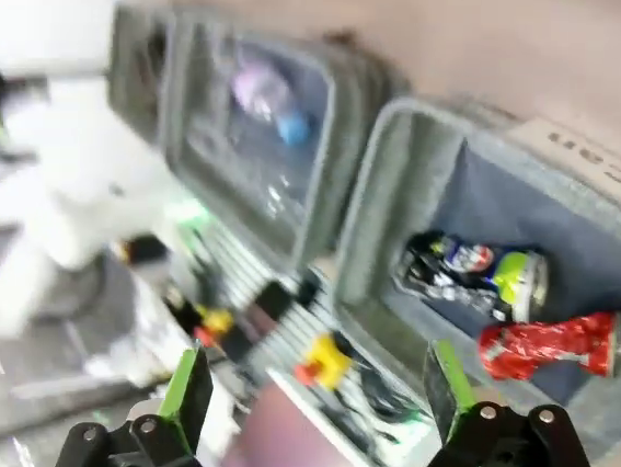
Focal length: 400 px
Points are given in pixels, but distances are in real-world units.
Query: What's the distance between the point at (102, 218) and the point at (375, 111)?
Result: 26.4 inches
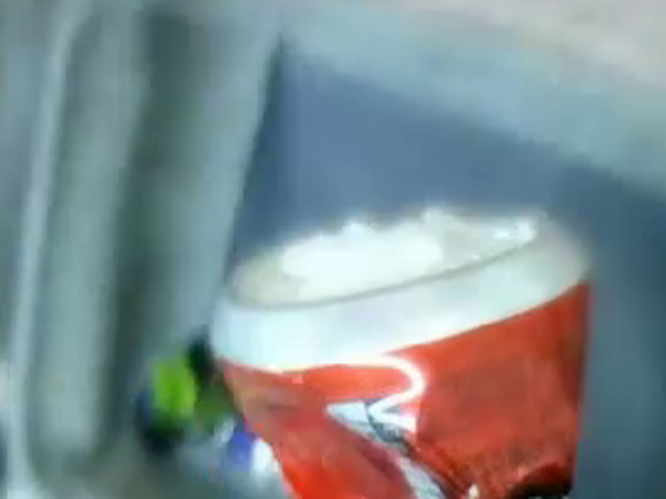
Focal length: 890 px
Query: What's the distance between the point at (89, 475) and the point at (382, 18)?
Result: 8.7 inches
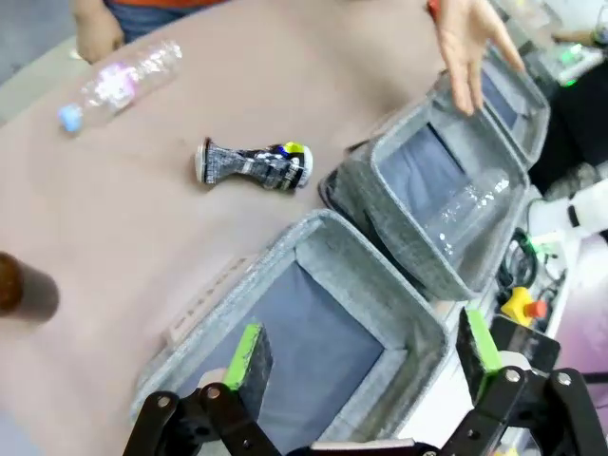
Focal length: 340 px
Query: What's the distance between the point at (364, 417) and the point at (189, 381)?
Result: 8.1 inches
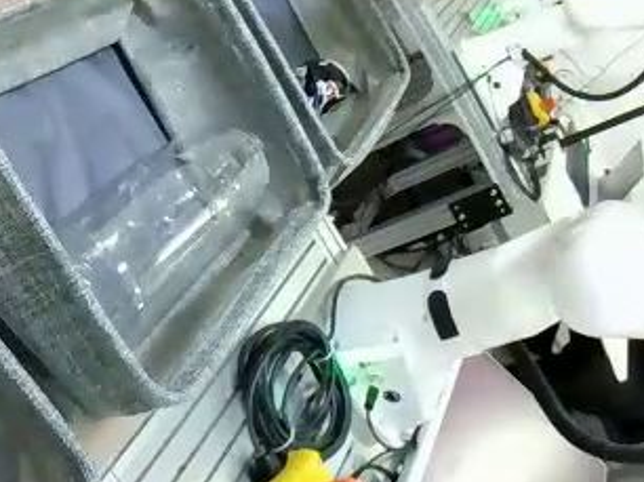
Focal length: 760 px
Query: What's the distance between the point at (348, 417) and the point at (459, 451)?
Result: 8.5 inches
